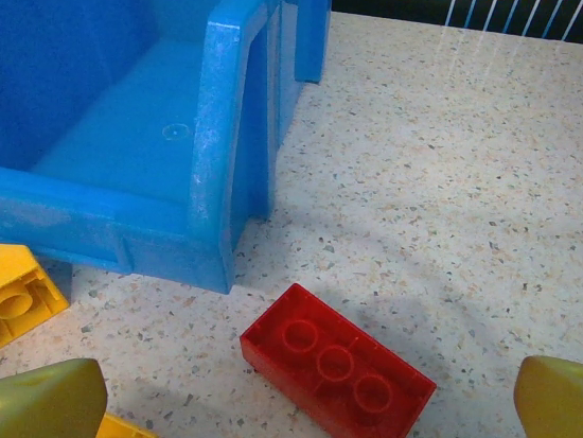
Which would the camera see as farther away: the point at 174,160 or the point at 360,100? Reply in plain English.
It's the point at 360,100.

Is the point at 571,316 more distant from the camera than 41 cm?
no

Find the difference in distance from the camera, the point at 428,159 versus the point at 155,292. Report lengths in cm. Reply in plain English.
6.6 cm farther.

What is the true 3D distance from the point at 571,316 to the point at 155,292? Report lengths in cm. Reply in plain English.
About 18.8 cm apart.

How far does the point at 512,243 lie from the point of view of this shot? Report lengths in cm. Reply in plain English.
Around 20.9 cm.

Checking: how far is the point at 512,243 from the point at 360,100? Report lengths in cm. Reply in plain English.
approx 14.4 cm

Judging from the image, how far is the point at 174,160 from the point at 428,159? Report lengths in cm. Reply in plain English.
Looks like 15.2 cm.

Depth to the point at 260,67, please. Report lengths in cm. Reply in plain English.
The camera is 14.9 cm from the point at 260,67.

